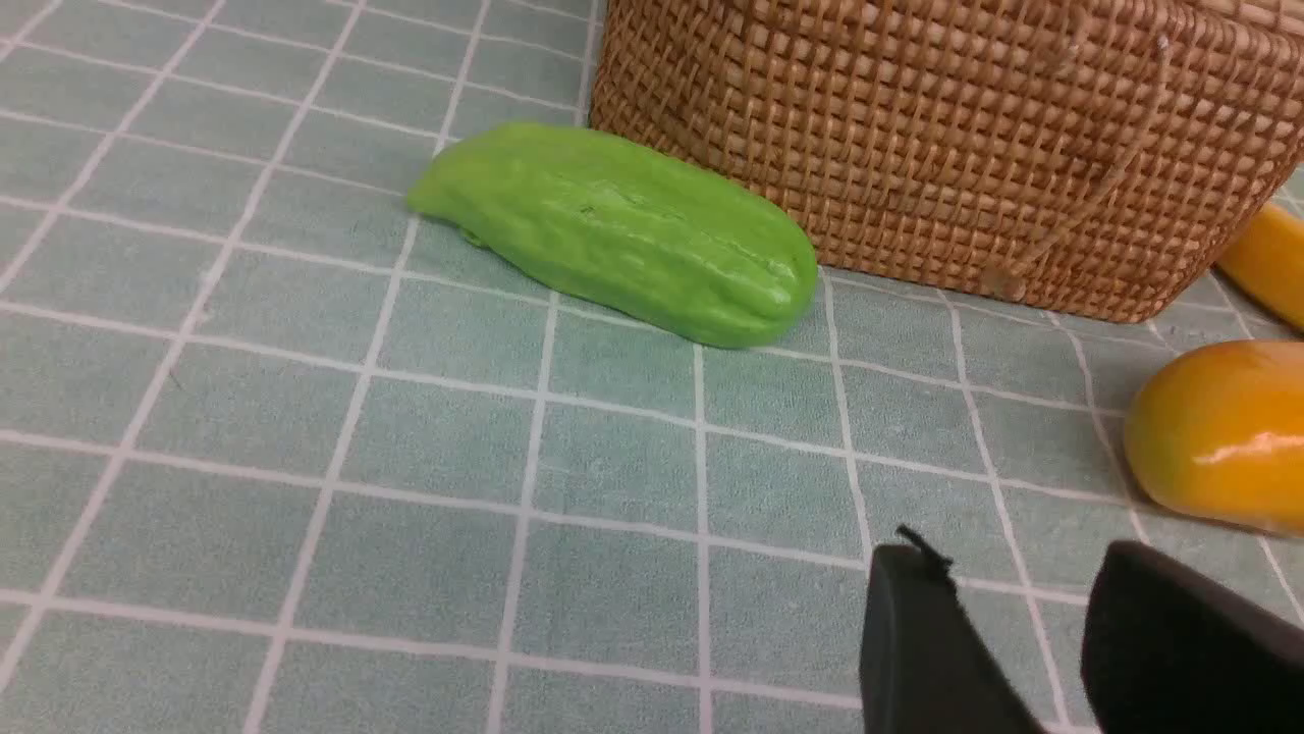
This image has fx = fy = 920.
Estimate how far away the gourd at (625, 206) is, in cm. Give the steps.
Physical size ≈ 5.3 cm
Endpoints: (590, 301), (647, 147)
Size in pixels = sqrt((647 - 590)^2 + (301 - 147)^2) = 164 px
Distance from the camera = focal length * physical size / size in pixels = 920 * 5.3 / 164 = 29.7 cm
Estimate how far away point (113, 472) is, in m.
0.22
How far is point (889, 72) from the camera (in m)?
0.29
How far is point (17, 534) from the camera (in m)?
0.20
